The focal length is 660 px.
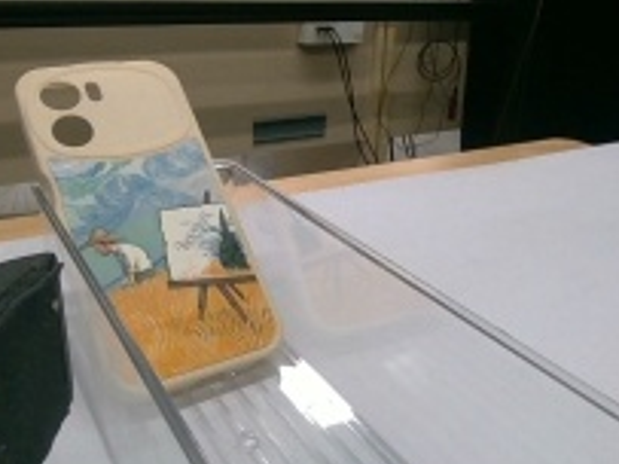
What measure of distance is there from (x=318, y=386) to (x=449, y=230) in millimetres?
213

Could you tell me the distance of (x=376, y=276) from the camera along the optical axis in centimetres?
23.8

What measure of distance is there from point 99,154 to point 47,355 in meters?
0.235

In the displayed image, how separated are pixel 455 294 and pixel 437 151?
1667 millimetres

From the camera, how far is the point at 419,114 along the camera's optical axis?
192.3cm

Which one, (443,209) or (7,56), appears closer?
(443,209)

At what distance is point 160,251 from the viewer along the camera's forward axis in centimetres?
29.2

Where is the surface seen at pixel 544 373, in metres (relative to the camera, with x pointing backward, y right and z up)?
(-0.177, 0.063, -0.038)

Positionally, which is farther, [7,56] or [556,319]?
[7,56]

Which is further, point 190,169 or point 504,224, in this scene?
point 504,224

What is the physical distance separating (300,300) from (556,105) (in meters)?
1.506

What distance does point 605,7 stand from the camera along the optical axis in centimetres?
156.5

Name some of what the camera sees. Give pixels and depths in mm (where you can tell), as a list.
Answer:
- bin [522, 404]: 188 mm
- phone case [160, 248]: 293 mm
- wooden desk [129, 53]

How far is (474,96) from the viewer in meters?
1.648

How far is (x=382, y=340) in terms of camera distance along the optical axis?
0.246 meters

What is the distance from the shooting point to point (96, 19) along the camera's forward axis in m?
1.086

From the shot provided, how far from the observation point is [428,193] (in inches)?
21.07

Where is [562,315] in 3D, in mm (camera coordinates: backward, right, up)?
(-357, 137, -46)
